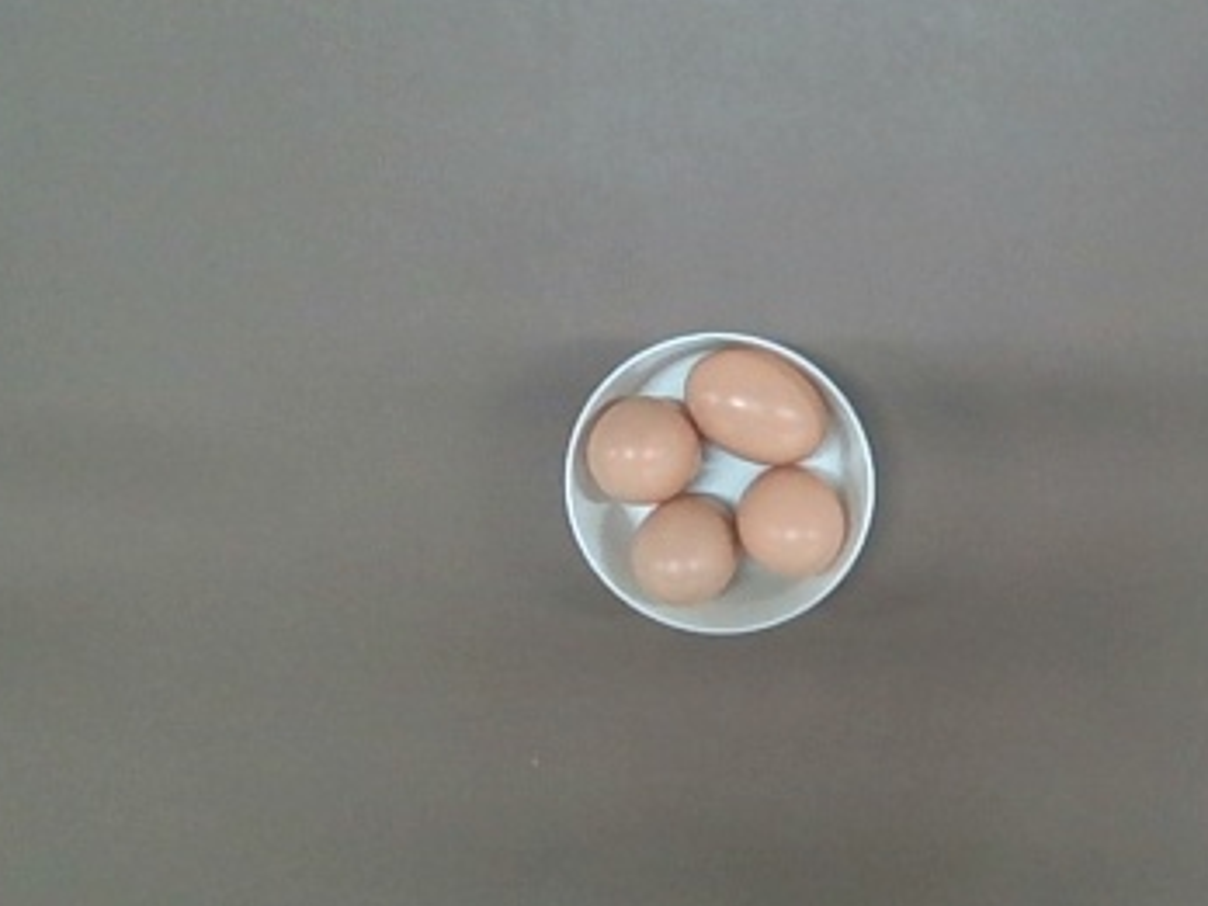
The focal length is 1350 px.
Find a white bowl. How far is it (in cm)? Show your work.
Pixel: (761, 598)
Endpoints: (567, 484), (873, 484)
Size in the image = 873 − 567 = 306 px
True size ≈ 11.9 cm
Distance = focal length × true size ÷ size in the image = 1350 × 11.9 ÷ 306 = 52.5 cm
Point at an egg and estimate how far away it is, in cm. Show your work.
Pixel: (755, 400)
Endpoints: (689, 406), (824, 406)
Size in the image = 824 − 689 = 135 px
True size ≈ 5.2 cm
Distance = focal length × true size ÷ size in the image = 1350 × 5.2 ÷ 135 = 52.0 cm
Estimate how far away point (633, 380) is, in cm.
53.0
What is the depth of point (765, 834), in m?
0.601
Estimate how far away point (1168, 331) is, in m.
0.544
